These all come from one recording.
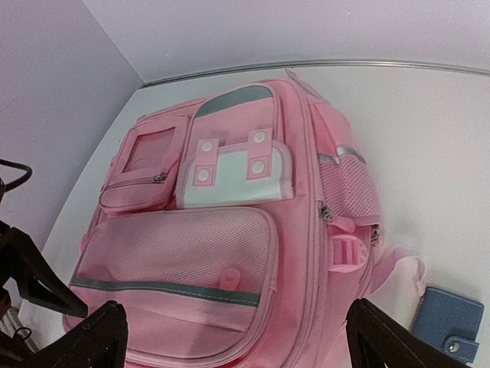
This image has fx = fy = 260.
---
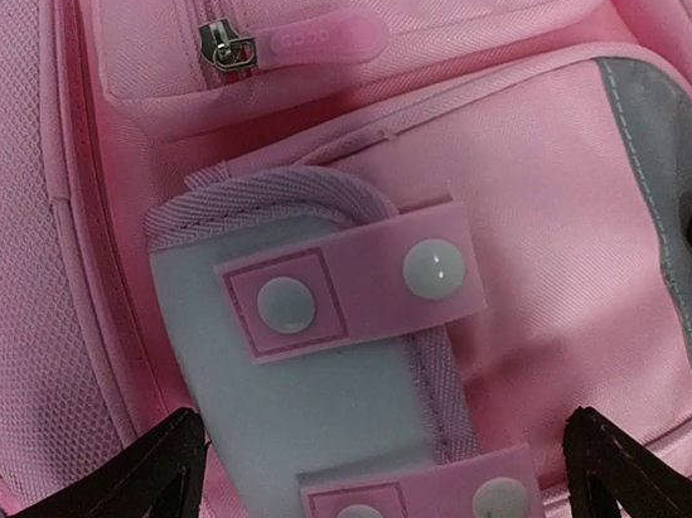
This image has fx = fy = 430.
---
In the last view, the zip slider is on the left.
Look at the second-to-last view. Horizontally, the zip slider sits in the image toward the right.
